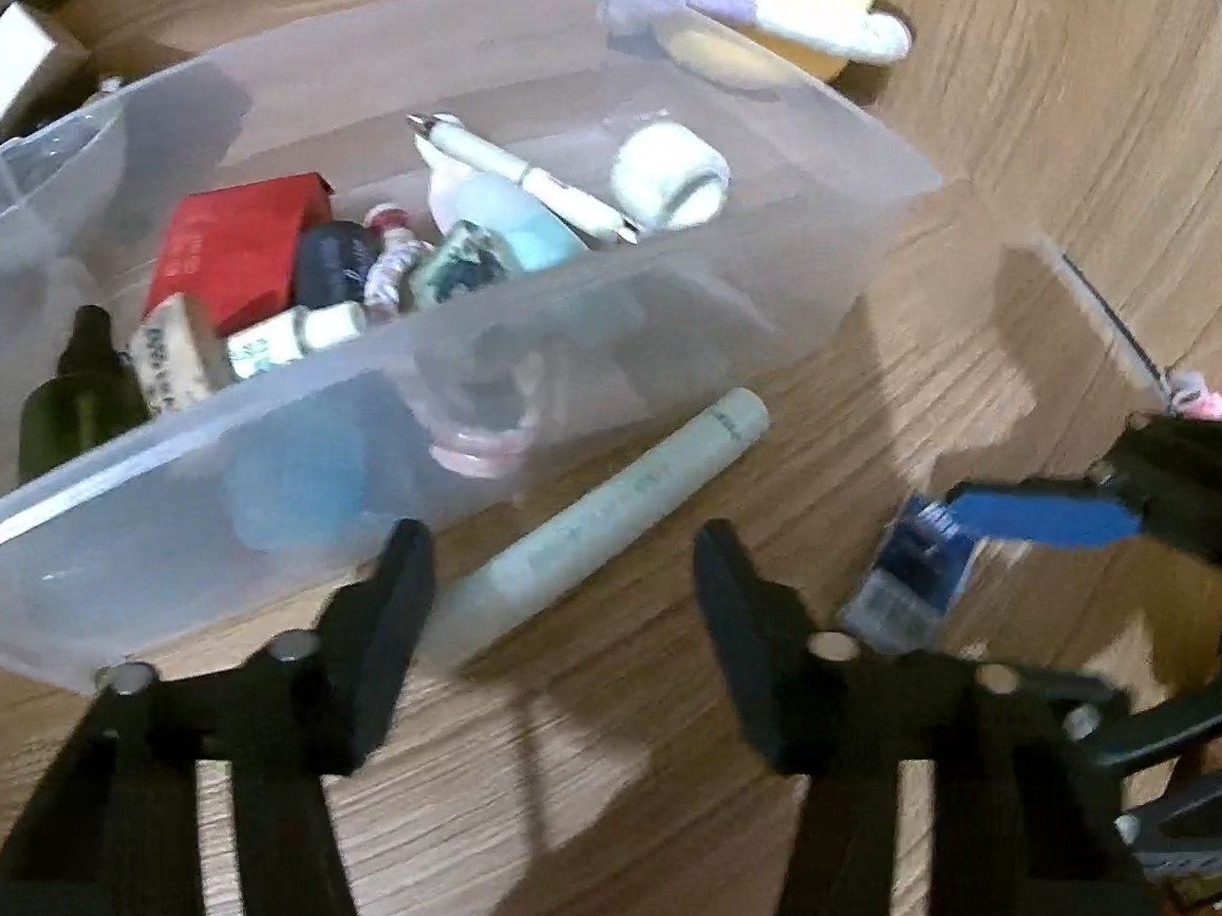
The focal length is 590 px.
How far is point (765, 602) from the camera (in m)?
0.09
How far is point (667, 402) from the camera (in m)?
0.15
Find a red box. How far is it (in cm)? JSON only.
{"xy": [239, 248], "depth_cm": 15.5}
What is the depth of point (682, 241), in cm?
9.4
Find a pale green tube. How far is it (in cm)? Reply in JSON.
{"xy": [614, 514], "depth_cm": 13.0}
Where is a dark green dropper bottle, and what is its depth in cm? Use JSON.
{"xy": [83, 390], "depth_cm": 11.5}
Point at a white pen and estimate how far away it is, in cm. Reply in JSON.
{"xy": [529, 177], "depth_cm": 18.3}
